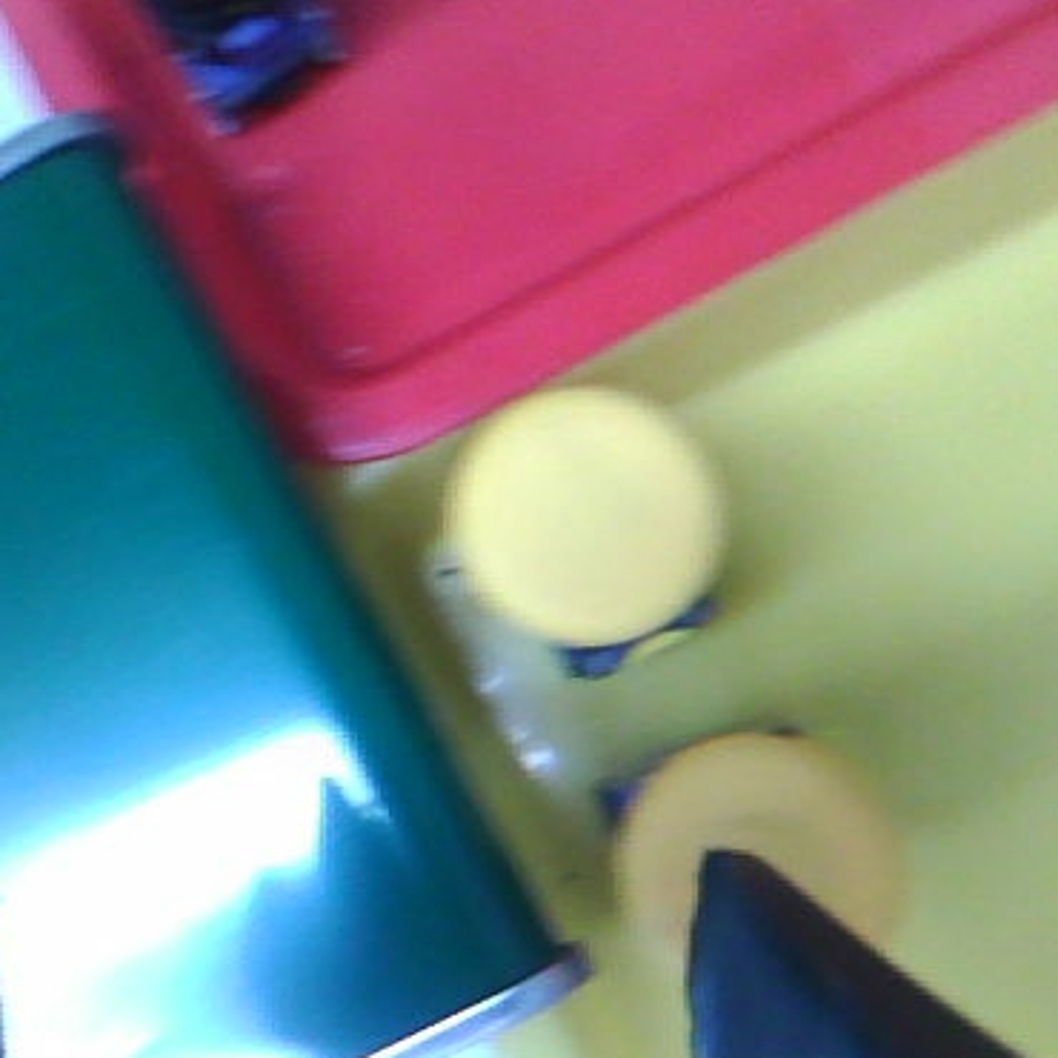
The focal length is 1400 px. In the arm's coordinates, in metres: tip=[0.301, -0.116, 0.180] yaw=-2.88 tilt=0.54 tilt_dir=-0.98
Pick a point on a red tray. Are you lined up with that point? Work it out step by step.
Red tray: at (567, 132)
Going straight down, the gripper lands at: (489, 896)
Gap right in the picture: about 0.015 m
Gap up in the picture: about 0.146 m
Picture right, in the arm's axes = (cos(yaw), sin(yaw)) = (cos(-2.88), sin(-2.88)) = (-0.966, -0.259)
Picture up, in the arm's axes = (-sin(yaw), cos(yaw)) = (0.259, -0.966)
Move = gap right * picture right + gap up * picture up = 0.015 * (-0.966, -0.259) + 0.146 * (0.259, -0.966) = (0.023, -0.145) m
Target = tip + move = (0.301, -0.116) + (0.023, -0.145) = (0.324, -0.261) m
Distance to move = sqrt(0.023^2 + (-0.145)^2) = 0.147 m
Lined up (within 0.02 m)? 0.147 >= 0.02, so no
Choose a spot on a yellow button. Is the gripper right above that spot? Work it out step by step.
Yellow button: at (581, 498)
Going straight down, the gripper lands at: (489, 896)
Gap right in the picture: about 0.017 m
Gap up in the picture: about 0.056 m
Picture right, in the arm's axes = (cos(yaw), sin(yaw)) = (cos(-2.88), sin(-2.88)) = (-0.966, -0.259)
Picture up, in the arm's axes = (-sin(yaw), cos(yaw)) = (0.259, -0.966)
Move = gap right * picture right + gap up * picture up = 0.017 * (-0.966, -0.259) + 0.056 * (0.259, -0.966) = (-0.002, -0.058) m
Target = tip + move = (0.301, -0.116) + (-0.002, -0.058) = (0.299, -0.174) m
Distance to move = sqrt((-0.002)^2 + (-0.058)^2) = 0.058 m
Lined up (within 0.02 m)? 0.058 >= 0.02, so no
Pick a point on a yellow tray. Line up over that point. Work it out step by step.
Yellow tray: at (976, 413)
Going straight down, the gripper lands at: (489, 896)
Gap right in the picture: about 0.088 m
Gap up in the picture: about 0.085 m
Picture right, in the arm's axes = (cos(yaw), sin(yaw)) = (cos(-2.88), sin(-2.88)) = (-0.966, -0.259)
Picture up, in the arm's axes = (-sin(yaw), cos(yaw)) = (0.259, -0.966)
Move = gap right * picture right + gap up * picture up = 0.088 * (-0.966, -0.259) + 0.085 * (0.259, -0.966) = (-0.063, -0.105) m
Target = tip + move = (0.301, -0.116) + (-0.063, -0.105) = (0.238, -0.221) m
Distance to move = sqrt((-0.063)^2 + (-0.105)^2) = 0.122 m
Lined up before moving (within 0.02 m)? 0.122 >= 0.02, so no
